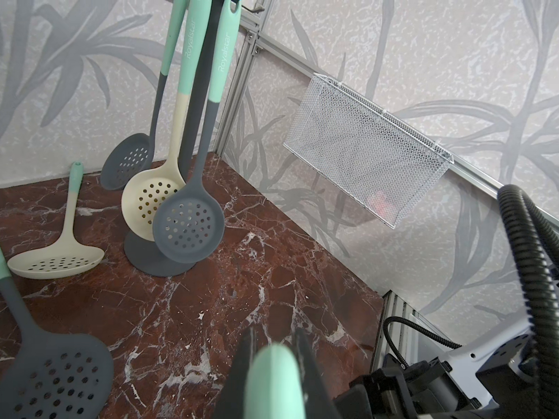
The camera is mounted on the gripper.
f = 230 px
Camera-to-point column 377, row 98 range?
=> 23.4 in or so.
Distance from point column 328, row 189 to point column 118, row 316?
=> About 22.7 in apart.
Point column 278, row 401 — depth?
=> 2.4 in or so.
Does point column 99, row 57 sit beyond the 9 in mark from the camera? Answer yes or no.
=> yes
